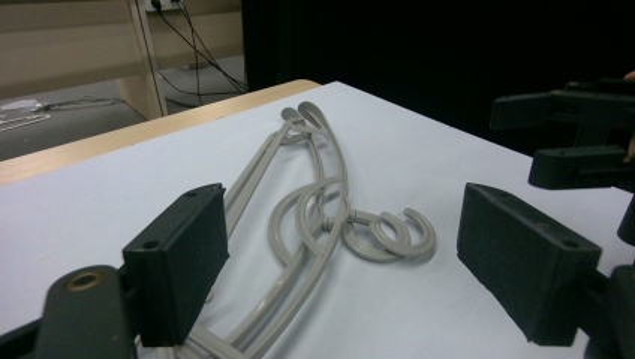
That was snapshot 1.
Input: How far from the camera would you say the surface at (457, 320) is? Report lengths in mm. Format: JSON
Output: {"value_mm": 256}
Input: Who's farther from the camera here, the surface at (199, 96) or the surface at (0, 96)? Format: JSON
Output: {"value": "surface at (199, 96)"}
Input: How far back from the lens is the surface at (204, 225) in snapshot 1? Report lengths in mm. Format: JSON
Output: {"value_mm": 82}
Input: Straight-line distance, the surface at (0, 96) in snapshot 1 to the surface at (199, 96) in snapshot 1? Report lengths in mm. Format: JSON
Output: {"value_mm": 935}
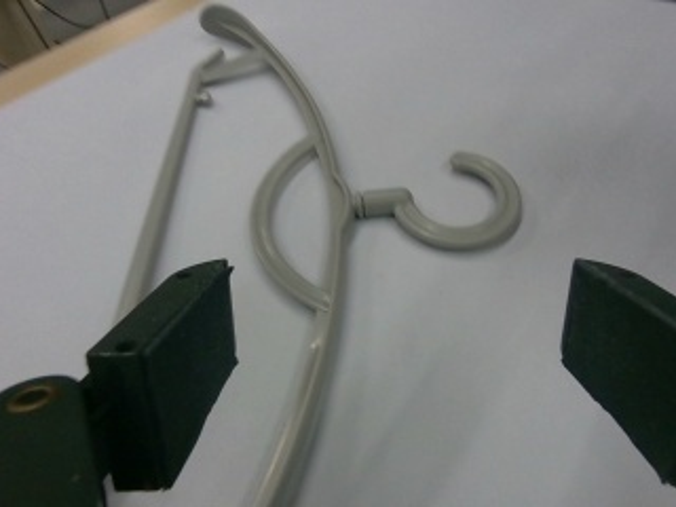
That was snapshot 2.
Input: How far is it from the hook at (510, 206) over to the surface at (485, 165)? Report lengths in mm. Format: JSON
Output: {"value_mm": 31}
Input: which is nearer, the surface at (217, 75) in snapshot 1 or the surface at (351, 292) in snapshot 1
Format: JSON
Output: {"value": "surface at (351, 292) in snapshot 1"}
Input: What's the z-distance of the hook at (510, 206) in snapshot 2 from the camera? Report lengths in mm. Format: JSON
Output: {"value_mm": 226}
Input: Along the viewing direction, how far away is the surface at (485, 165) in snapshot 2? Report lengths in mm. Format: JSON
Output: {"value_mm": 245}
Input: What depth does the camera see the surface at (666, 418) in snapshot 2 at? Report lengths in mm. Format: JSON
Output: {"value_mm": 70}
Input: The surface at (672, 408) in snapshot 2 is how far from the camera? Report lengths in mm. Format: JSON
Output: {"value_mm": 69}
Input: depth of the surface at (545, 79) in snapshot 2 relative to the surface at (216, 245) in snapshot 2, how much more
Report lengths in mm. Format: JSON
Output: {"value_mm": 63}
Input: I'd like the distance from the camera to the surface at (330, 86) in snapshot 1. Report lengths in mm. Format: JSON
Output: {"value_mm": 641}
